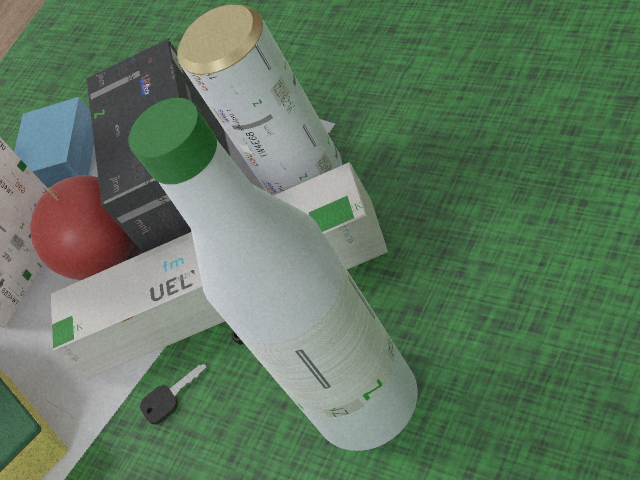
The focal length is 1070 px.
Q: Estimate the distance that separates the key @ x=167, y=398 and the can @ x=256, y=97. (Unit: m) Tell me briefly.
A: Somewhere around 0.185m.
Q: The key @ x=167, y=398 is how far from the camera, in m? Tell me briefly.
A: 0.631m, roughly.
Q: distance camera the block @ x=56, y=141
(Unit: m) Tell me briefly.
A: Maybe 0.775m.
